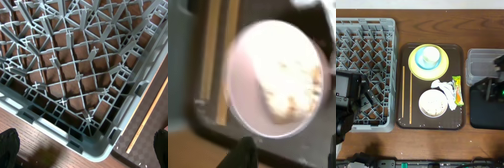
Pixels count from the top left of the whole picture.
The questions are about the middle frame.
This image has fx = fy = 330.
[request] Identify the one closer to the camera: point (184, 132) or the bowl at (270, 82).
[reply] The bowl at (270, 82).
[request] Along the viewing direction, how far away is point (183, 17), in m?
[reply] 0.438 m.
[request] How far is point (289, 160) from where the picture was taken, in m?
[reply] 0.379 m.
[request] Along the viewing direction, how far away is point (273, 146), in m?
[reply] 0.392 m.
[request] Distance between point (243, 118) and the bowl at (270, 82) please
(in m)
[reply] 0.052 m.
